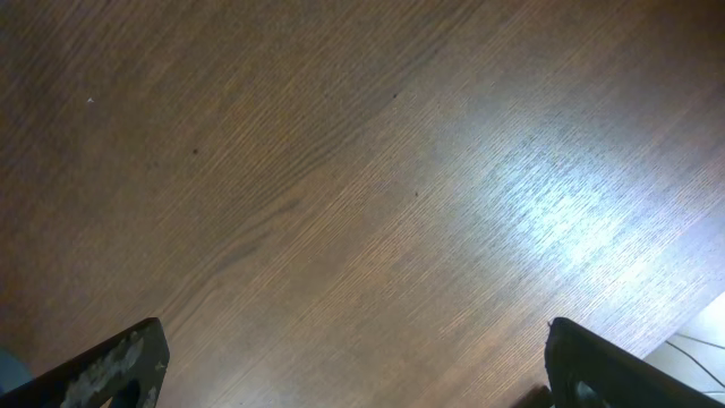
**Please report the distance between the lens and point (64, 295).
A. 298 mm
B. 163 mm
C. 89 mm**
A

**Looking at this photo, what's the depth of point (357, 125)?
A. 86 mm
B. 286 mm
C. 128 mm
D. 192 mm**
B

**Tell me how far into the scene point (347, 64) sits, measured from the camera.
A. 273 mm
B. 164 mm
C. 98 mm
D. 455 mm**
A

